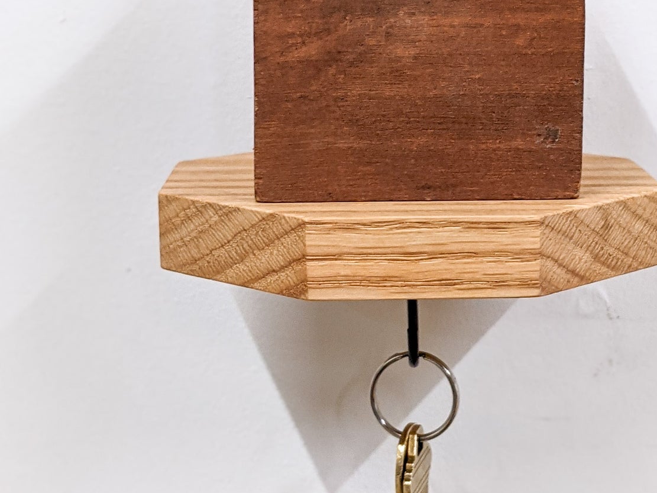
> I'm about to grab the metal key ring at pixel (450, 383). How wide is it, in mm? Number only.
27
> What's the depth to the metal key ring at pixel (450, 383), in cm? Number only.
48.0
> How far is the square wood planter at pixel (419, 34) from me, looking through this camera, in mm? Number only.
377
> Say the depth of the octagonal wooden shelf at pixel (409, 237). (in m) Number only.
0.361
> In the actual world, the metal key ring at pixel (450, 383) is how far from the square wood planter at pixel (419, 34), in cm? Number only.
14.5
